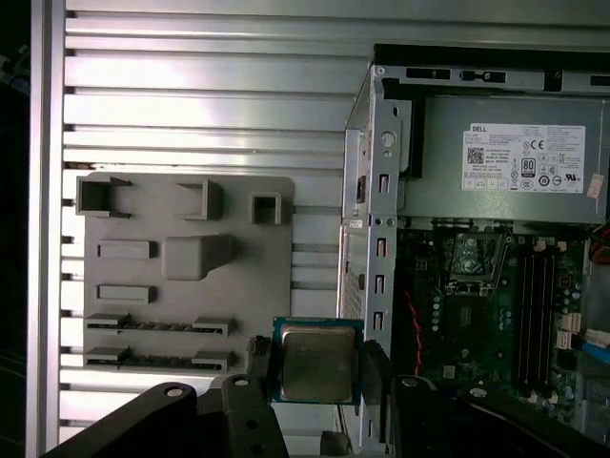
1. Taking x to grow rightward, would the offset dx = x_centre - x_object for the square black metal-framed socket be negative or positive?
Negative
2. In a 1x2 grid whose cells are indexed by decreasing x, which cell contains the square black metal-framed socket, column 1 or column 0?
Column 0
